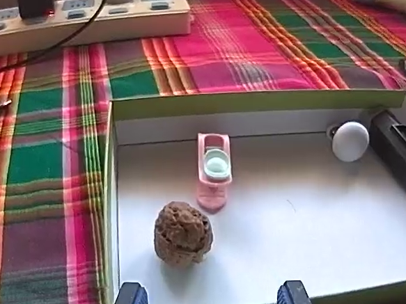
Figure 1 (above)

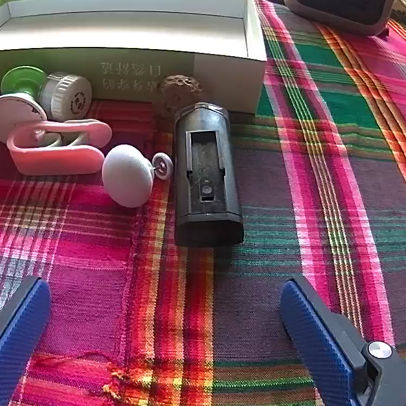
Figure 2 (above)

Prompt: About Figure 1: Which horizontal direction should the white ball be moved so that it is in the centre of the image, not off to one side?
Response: Left.

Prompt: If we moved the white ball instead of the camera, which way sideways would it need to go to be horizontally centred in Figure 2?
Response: Right.

